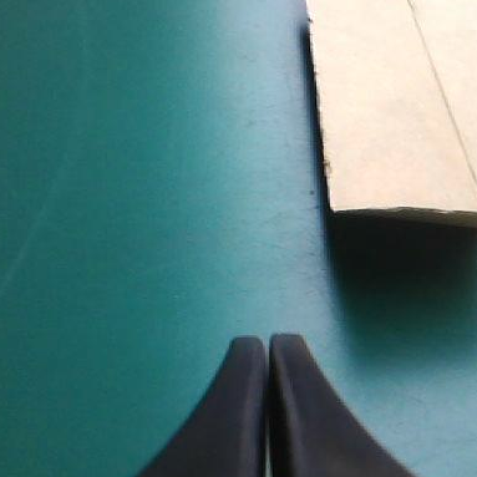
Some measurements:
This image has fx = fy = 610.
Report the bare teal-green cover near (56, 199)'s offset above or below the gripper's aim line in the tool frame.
Down 1.9 inches

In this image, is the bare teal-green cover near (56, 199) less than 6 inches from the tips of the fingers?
No

